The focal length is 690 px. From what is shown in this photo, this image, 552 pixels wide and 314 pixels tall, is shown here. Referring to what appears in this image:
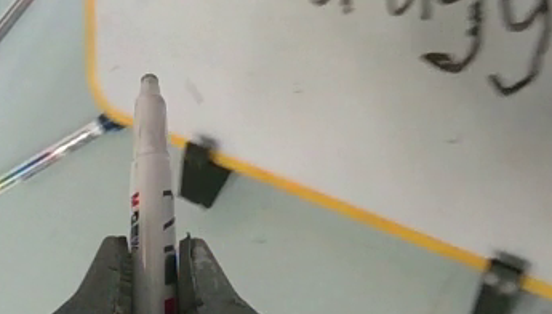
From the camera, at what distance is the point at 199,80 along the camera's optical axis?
34.3 centimetres

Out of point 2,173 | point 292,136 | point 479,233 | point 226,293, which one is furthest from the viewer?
point 2,173

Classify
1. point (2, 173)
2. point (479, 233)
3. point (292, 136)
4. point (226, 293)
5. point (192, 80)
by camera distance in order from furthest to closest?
point (2, 173)
point (192, 80)
point (292, 136)
point (479, 233)
point (226, 293)

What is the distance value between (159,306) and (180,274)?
0.015 metres

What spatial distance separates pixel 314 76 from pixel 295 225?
8.1 cm

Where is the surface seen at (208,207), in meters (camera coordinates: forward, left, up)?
(0.365, 0.037, -0.027)

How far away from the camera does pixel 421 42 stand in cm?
27.5

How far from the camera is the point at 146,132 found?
164 mm

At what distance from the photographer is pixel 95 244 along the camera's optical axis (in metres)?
0.379

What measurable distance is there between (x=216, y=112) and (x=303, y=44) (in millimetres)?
63

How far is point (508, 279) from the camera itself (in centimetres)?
27.7

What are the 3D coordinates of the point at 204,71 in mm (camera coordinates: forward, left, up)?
(339, 37, 42)

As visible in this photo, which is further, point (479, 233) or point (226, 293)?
point (479, 233)

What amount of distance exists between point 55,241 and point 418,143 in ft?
0.714

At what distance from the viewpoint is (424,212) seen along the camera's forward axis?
11.69 inches

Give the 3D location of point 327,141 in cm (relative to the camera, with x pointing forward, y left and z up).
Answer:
(31.3, -2.1, 0.7)

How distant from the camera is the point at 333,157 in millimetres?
314

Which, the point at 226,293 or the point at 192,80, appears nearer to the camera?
the point at 226,293

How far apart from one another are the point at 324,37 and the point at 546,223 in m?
0.112

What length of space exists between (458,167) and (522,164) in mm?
24

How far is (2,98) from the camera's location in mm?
457

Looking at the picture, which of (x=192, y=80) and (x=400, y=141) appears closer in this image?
(x=400, y=141)

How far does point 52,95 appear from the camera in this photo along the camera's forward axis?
0.442 m
